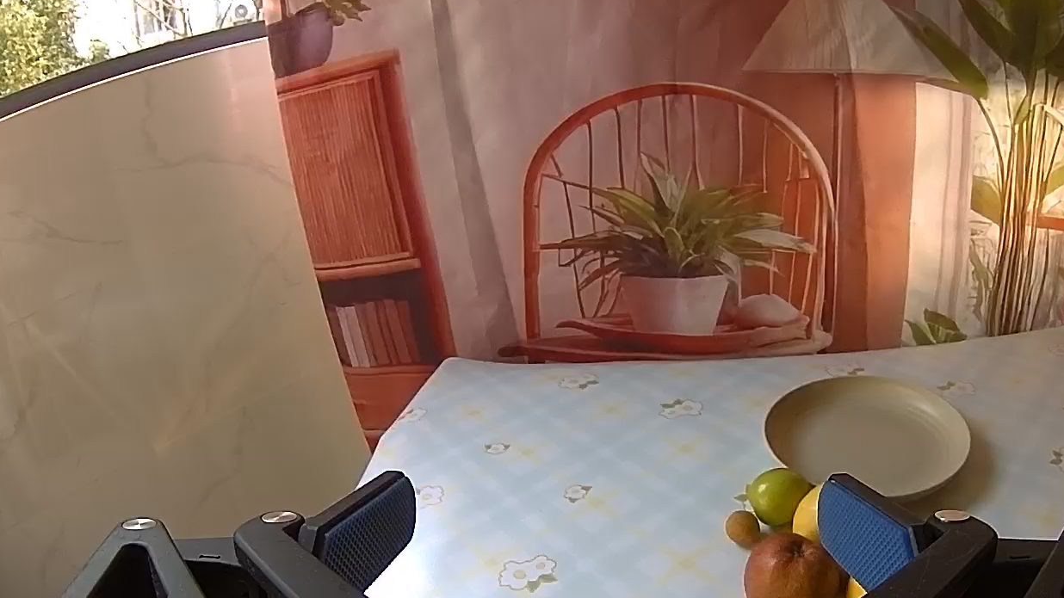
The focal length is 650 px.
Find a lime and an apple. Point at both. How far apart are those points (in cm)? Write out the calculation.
Lime: at (777, 491), depth ≈ 47.5 cm
Apple: at (791, 581), depth ≈ 37.6 cm
Difference in the image plane ≈ 3.7 cm
Depth difference = 47.5 − 37.6 = 9.9 cm
Distance = √(difference in the image plane² + depth difference²) = √(3.7² + 9.9²) = 10.6 cm
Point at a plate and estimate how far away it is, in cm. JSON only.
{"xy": [892, 434], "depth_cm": 56.9}
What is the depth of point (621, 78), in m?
0.73
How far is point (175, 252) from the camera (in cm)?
85.4
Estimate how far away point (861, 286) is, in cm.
83.2
